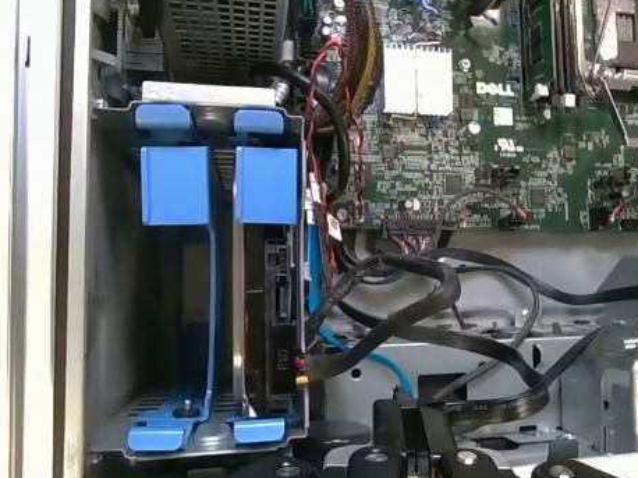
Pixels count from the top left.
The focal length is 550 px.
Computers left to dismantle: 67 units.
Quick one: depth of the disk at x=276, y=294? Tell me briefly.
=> Relative to the camera, the disk at x=276, y=294 sits at a depth of 19 cm.
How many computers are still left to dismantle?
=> There are 67 units left to dismantle.
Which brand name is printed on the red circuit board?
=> The circuit board is actually green, and the name printed on it is Dell.
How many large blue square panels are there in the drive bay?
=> There are two large blue square panels in the drive bay.
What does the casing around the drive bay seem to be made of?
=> The casing seems to be made of metal.
